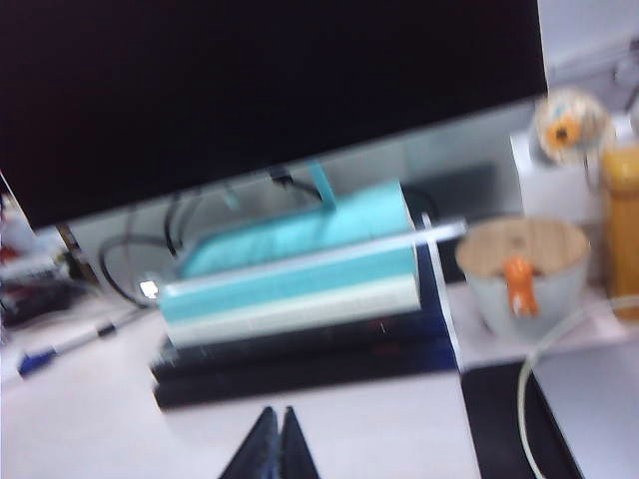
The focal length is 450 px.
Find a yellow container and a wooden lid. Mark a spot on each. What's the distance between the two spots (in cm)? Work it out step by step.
Yellow container: at (620, 165), depth ≈ 35.6 cm
Wooden lid: at (553, 244), depth ≈ 37.7 cm
Gap across the image ≈ 7.5 cm
Depth gap = 37.7 − 35.6 = 2.1 cm
Distance = √(gap across the image² + depth gap²) = √(7.5² + 2.1²) = 7.8 cm
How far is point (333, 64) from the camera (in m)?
0.405
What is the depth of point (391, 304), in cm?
40.9
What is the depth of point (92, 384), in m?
0.538
